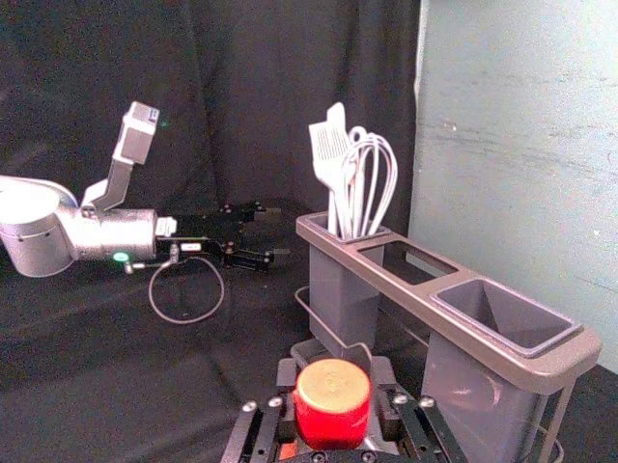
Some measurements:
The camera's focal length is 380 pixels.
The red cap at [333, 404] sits 118 millimeters from the camera.
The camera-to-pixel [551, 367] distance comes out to 173 millimeters.
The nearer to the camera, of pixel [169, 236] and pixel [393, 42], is pixel [169, 236].
